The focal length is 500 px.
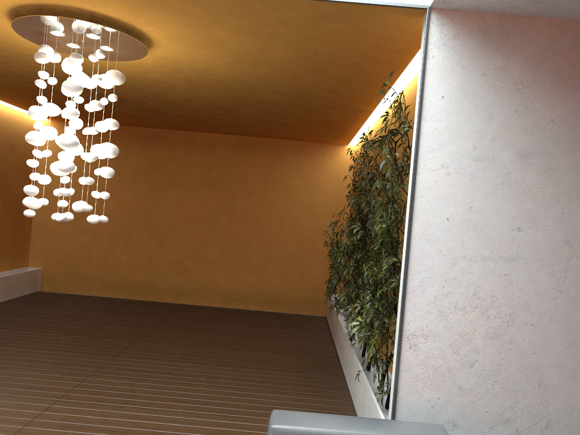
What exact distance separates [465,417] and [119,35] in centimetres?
357

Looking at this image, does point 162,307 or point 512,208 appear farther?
point 162,307

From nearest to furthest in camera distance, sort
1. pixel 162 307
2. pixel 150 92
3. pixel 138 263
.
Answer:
pixel 150 92 < pixel 162 307 < pixel 138 263

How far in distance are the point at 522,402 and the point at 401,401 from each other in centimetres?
72

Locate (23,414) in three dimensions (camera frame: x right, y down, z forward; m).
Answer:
(-2.02, 1.49, 3.81)

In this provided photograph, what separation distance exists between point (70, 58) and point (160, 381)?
2962mm

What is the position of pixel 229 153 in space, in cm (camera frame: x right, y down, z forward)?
(-105, -112, 873)

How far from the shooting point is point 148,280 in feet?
28.7

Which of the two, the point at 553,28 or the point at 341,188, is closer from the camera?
the point at 553,28

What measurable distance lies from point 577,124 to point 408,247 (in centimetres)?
125

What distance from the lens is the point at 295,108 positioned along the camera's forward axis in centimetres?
614

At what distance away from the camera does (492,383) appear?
3010 mm

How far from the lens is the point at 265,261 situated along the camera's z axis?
873cm

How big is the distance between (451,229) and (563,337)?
36.8 inches

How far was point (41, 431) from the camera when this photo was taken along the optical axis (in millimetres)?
3559

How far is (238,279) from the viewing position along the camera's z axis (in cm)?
874

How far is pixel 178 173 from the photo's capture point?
8747 millimetres

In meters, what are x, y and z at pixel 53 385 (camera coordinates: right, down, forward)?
(-2.09, 1.48, 4.44)

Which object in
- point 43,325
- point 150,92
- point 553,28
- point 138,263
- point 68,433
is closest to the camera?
point 553,28

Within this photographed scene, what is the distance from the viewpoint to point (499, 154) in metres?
3.01

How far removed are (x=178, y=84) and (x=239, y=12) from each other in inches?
90.5

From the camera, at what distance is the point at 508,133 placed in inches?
118

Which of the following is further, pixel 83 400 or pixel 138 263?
pixel 138 263
